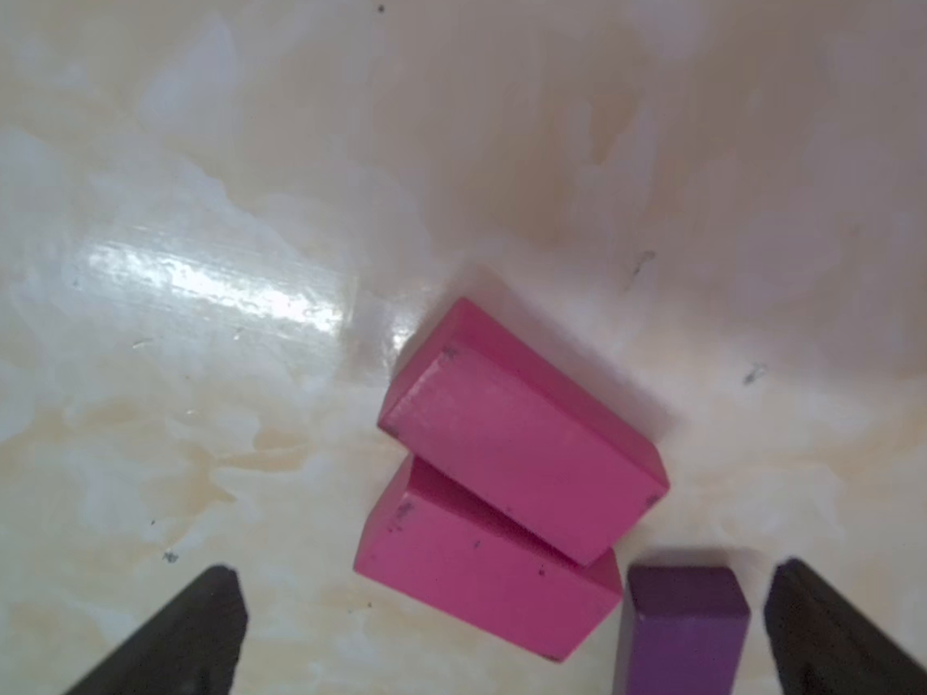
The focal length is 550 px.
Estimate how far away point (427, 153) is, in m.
0.108
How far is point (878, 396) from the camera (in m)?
0.128
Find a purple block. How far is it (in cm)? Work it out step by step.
Pixel: (683, 610)
Edges: (617, 658), (735, 673)
Span in the image = sqrt((735 - 617)**2 + (673 - 658)**2) = 119 px
True span ~ 3.1 cm
Distance = focal length * true span / span in the image = 550 * 3.1 / 119 = 14.3 cm
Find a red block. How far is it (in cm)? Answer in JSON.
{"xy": [440, 545], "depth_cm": 12.7}
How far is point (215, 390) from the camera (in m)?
0.129
